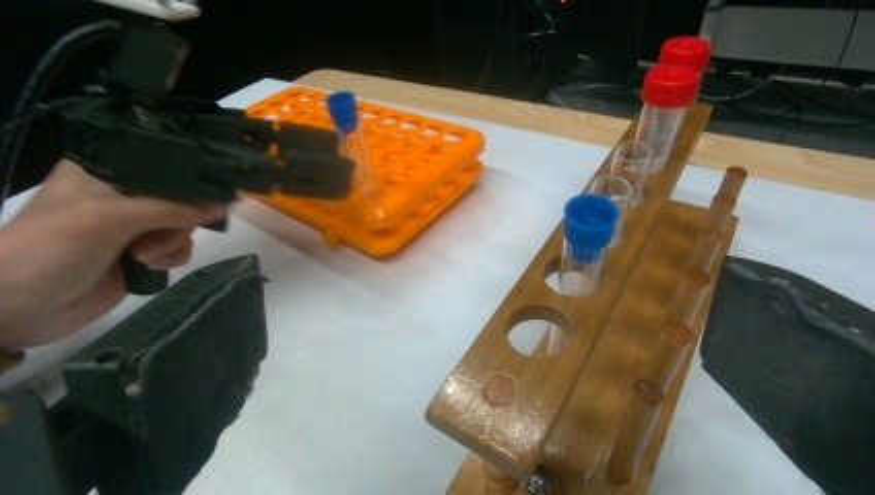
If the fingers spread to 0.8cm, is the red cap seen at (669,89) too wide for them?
Yes.
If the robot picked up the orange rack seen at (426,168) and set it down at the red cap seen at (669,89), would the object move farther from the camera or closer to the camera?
Closer.
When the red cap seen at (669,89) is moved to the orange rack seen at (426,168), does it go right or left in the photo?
Left.
